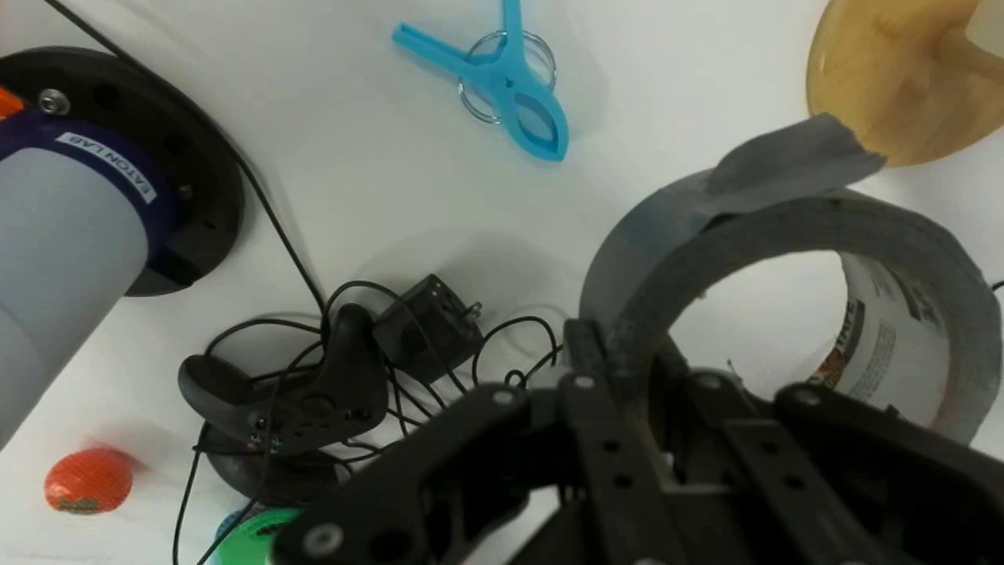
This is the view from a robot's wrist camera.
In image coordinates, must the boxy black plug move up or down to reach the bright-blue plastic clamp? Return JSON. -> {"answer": "up"}
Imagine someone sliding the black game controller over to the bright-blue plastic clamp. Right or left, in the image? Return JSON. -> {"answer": "right"}
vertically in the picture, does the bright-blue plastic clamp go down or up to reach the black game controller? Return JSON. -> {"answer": "down"}
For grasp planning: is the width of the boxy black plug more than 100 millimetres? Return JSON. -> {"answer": false}
